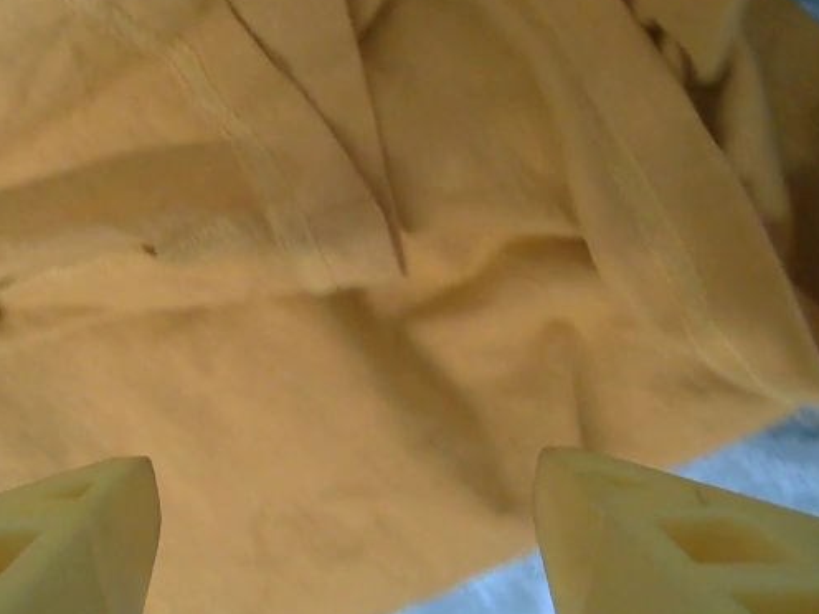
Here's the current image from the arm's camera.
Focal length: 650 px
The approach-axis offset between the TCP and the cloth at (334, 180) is 5.9 centimetres.
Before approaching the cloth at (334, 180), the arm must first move 0.2 centimetres to the left and 2.5 centimetres up.
